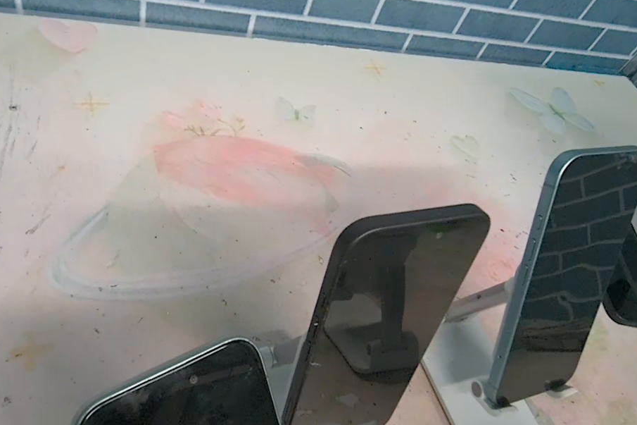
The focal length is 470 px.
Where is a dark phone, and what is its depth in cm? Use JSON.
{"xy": [596, 179], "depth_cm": 24.1}
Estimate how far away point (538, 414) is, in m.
0.358
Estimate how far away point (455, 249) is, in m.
0.193
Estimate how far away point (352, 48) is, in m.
0.573
